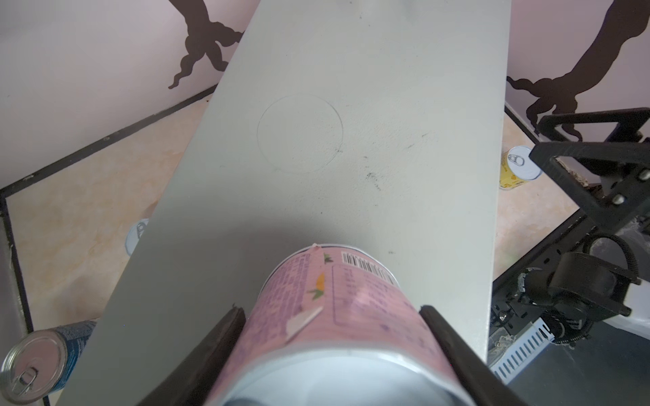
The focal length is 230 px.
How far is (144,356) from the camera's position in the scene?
0.395ft

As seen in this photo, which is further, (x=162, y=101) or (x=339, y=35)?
(x=162, y=101)

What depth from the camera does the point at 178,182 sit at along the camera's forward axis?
148 millimetres

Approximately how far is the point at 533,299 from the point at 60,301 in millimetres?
910

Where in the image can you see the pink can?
(354, 298)

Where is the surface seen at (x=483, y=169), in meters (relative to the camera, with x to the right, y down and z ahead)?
(0.105, -0.015, 0.154)

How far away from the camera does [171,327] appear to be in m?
0.124

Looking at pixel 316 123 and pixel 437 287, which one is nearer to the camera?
pixel 437 287

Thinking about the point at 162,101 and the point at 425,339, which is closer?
the point at 425,339

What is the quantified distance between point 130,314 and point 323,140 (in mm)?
147

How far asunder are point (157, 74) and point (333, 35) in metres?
0.540

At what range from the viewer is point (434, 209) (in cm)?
14.6

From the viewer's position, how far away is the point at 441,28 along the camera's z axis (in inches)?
7.48

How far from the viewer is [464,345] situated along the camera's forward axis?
71mm

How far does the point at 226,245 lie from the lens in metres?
0.137

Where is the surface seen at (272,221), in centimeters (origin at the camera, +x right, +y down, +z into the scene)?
(-3.5, 1.6, 14.2)

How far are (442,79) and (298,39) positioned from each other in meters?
0.118

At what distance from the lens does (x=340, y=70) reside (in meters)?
0.176
